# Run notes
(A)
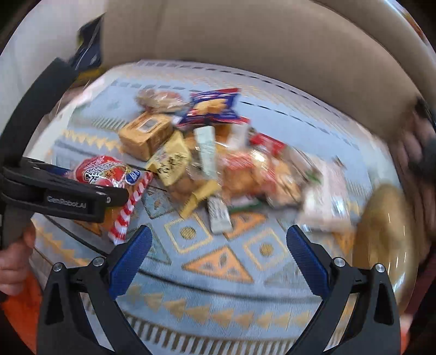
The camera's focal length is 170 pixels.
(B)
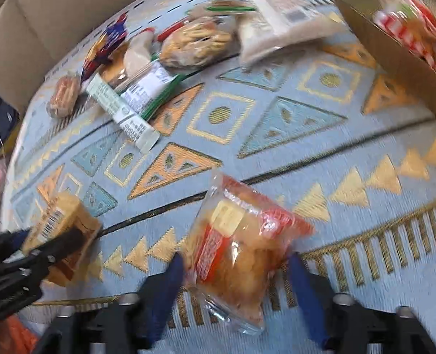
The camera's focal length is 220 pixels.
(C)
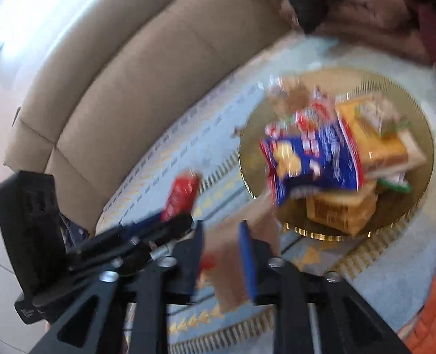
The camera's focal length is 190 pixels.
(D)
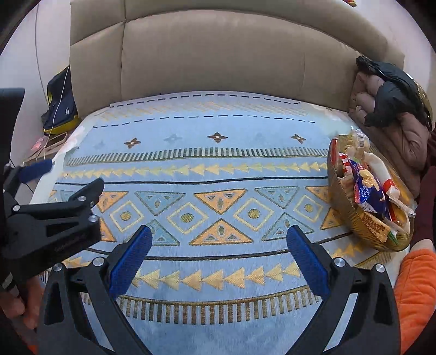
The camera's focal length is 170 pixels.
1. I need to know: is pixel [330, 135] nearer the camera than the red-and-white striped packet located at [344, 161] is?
no
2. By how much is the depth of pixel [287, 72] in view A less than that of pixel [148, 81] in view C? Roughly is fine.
10 cm
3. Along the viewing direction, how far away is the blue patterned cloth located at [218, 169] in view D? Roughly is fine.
30 cm
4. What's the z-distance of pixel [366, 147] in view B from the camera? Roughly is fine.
12 cm
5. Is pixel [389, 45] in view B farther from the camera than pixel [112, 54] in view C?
no
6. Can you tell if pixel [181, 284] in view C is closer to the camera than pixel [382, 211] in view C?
yes
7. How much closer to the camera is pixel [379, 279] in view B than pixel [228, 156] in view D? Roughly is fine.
23 cm
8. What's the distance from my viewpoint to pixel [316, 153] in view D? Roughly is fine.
33 cm
